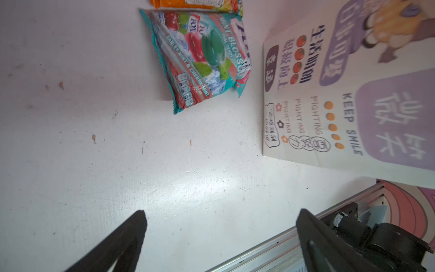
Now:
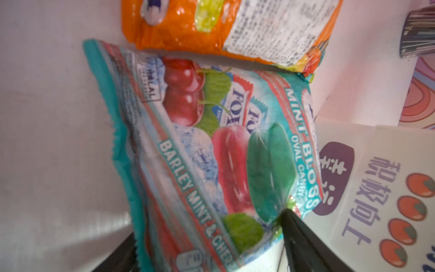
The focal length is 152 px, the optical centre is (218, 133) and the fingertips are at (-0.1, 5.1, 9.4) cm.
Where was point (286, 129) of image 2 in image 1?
[218, 31]
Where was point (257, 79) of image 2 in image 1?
[203, 14]
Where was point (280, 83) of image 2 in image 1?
[216, 15]
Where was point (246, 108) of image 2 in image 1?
[198, 25]
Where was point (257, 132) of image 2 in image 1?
[205, 34]
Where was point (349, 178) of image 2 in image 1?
[277, 59]
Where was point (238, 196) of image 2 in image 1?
[199, 57]
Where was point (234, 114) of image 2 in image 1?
[193, 27]
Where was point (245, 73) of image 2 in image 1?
[197, 13]
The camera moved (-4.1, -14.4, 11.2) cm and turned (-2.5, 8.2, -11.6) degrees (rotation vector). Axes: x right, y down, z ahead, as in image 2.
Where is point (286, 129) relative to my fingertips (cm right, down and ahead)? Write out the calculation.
Match in image 1: (218, 31)
Lens distortion: small, but non-square pixels can throw off triangulation
Depth ~ 8.6 cm
Right of the camera = (x - centre x) * depth / focal length = (286 - 218) * 8.6 / 152 = 3.8 cm
Down from the camera = (y - centre y) * depth / focal length = (129 - 133) * 8.6 / 152 = -0.2 cm
Offset = (right, down, depth) - fingertips = (3.8, -0.2, 8.6) - (-0.1, 5.1, 9.4) = (3.9, -5.3, -0.8) cm
Between the fingers? no
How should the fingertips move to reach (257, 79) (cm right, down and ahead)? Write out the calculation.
Match in image 1: (203, 14)
Lens distortion: small, but non-square pixels can throw off triangulation
Depth ~ 8.6 cm
Right of the camera ~ 2.2 cm
Down from the camera ~ -2.8 cm
Offset = (right, down, depth) - fingertips = (2.2, -2.8, 8.6) - (-0.1, 5.1, 9.4) = (2.3, -7.9, -0.8) cm
Between the fingers? no
